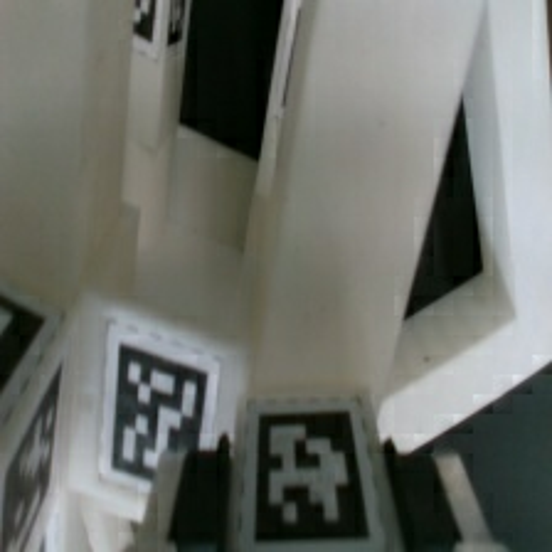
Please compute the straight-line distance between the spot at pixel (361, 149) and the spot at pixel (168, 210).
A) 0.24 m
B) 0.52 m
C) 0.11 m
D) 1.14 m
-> C
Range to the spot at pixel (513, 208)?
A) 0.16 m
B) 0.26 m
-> A
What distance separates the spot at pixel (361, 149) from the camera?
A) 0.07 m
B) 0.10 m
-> B
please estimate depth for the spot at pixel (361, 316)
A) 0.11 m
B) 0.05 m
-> A
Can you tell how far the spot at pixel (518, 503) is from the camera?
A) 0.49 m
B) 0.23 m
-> B
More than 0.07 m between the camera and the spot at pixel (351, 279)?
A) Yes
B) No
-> A
